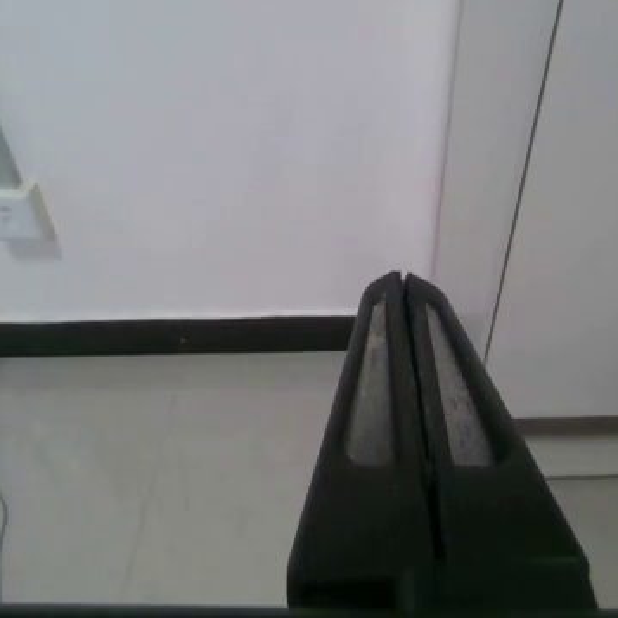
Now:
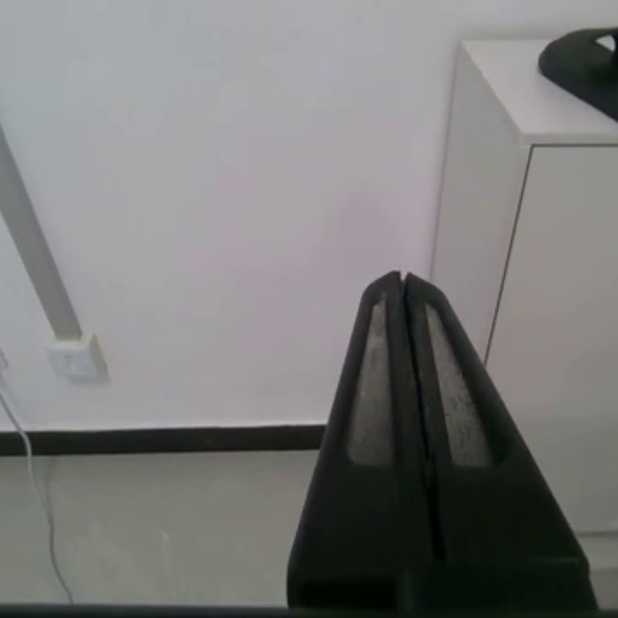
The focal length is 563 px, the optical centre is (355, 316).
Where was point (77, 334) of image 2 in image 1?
[14, 181]
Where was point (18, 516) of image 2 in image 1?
out of view
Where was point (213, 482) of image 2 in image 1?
[187, 385]
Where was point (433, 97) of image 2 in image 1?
out of view
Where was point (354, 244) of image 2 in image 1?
[353, 43]
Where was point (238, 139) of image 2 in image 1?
out of view
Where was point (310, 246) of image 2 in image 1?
[299, 46]
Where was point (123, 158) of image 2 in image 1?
out of view
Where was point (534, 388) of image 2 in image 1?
[602, 140]
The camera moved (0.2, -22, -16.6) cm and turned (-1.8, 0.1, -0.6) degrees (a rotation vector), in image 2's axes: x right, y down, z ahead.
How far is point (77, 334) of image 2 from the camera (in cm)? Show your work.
Match in image 1: (14, 181)
Lens distortion: small
Corrected for the turn = (14, 181) rotated by (1.8, -0.1, 0.6) degrees = (11, 158)
Parallax in y = 158 - 334 = -176 px
Pixels from centre = 158 - 316 = -158 px
Depth = (focal length * move down - pixels from centre * move ahead) / parallax = (563 * (-22) - (-158) * (-16.6)) / (-176) = (-12386 - 2622.8) / (-176) = -15008.8 / (-176) = 85.3 cm
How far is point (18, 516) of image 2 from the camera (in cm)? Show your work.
Match in image 1: out of view, so can't triangulate
Depth ~ 94.3 cm
